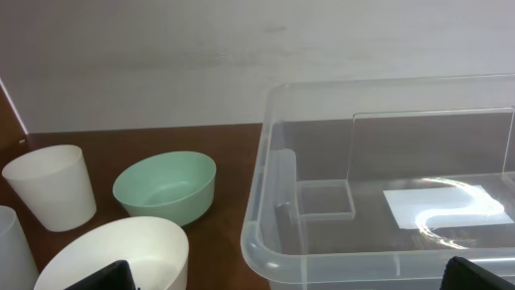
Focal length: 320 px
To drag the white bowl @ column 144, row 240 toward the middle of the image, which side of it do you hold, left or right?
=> right
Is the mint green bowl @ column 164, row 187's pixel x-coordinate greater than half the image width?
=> no
